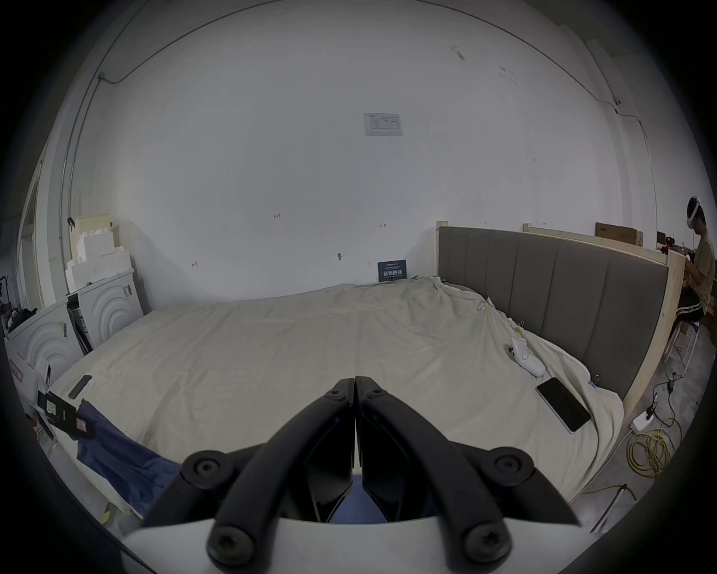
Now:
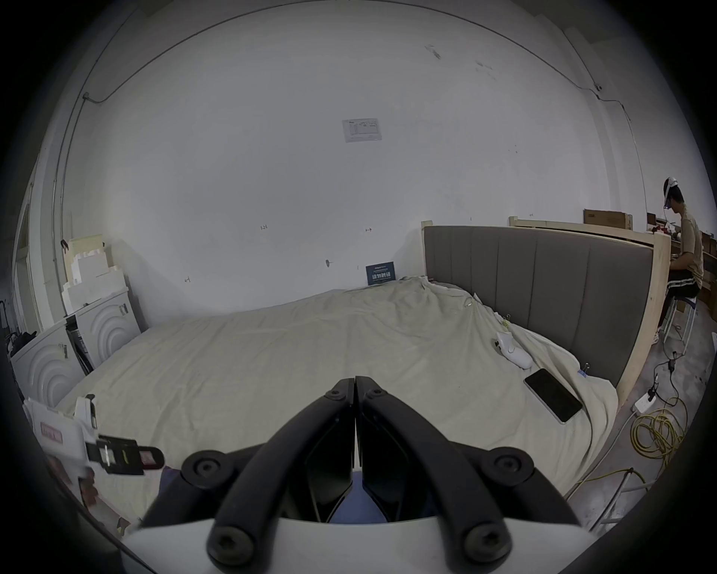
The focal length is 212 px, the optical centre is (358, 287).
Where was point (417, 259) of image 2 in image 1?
[430, 259]
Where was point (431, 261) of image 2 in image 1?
[444, 262]
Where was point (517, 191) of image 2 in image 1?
[533, 198]
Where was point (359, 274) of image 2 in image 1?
[371, 270]
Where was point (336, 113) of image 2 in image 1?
[357, 106]
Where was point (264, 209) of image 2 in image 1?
[278, 197]
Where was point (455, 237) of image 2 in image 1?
[472, 239]
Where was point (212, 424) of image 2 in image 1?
[213, 415]
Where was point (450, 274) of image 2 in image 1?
[464, 276]
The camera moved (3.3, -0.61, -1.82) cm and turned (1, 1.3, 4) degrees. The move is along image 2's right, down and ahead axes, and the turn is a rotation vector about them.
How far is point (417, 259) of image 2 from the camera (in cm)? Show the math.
Same point in image 1: (430, 259)
Lens distortion: small
Without the rotation = (430, 259) rotated by (-1, -1.3, -4) degrees = (423, 258)
Disparity in x = 423 - 417 = 6 px, too small to triangulate
Depth ≈ 132.1 cm
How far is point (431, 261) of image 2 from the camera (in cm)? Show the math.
Same point in image 1: (444, 262)
Lens distortion: small
Without the rotation = (444, 262) rotated by (-1, -1.3, -4) degrees = (436, 260)
Disparity in x = 436 - 431 = 5 px, too small to triangulate
Depth ≈ 111.3 cm
